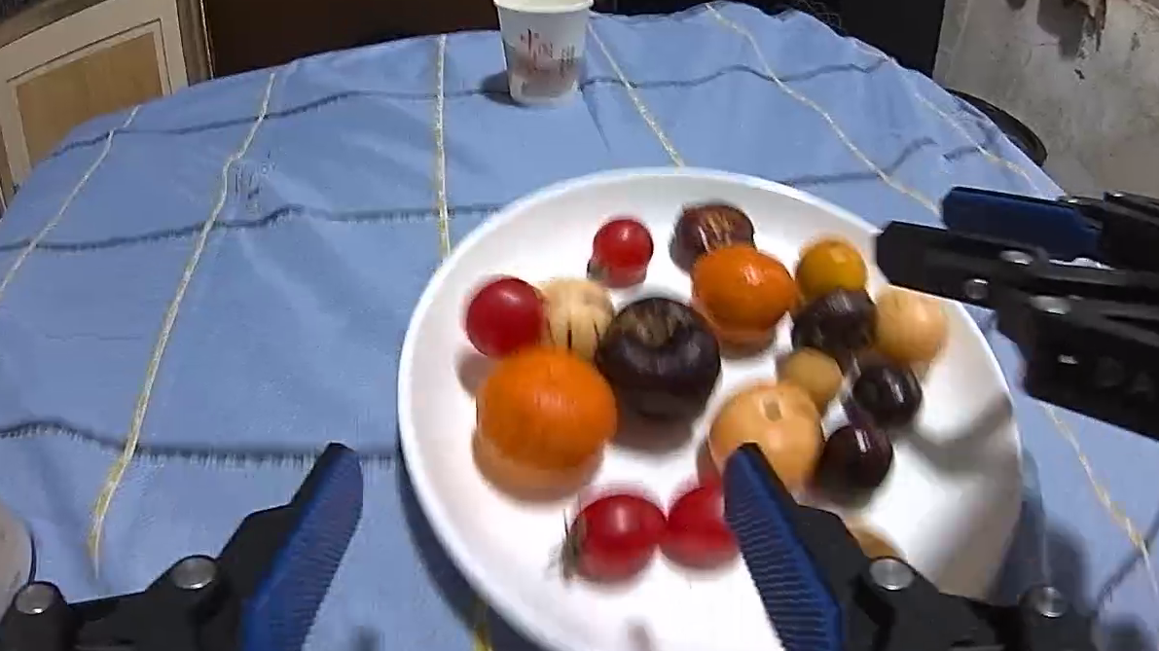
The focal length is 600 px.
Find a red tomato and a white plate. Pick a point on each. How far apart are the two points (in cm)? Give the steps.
Red tomato: at (503, 316), depth ≈ 22.2 cm
White plate: at (671, 632), depth ≈ 16.7 cm
Difference across the image ≈ 11.5 cm
Depth difference = 22.2 − 16.7 = 5.5 cm
Straight-line distance = √(difference across the image² + depth difference²) = √(11.5² + 5.5²) = 12.7 cm
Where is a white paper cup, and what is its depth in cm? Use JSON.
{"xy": [541, 18], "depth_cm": 38.9}
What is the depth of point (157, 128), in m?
0.441
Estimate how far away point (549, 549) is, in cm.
18.9
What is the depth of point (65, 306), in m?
0.282
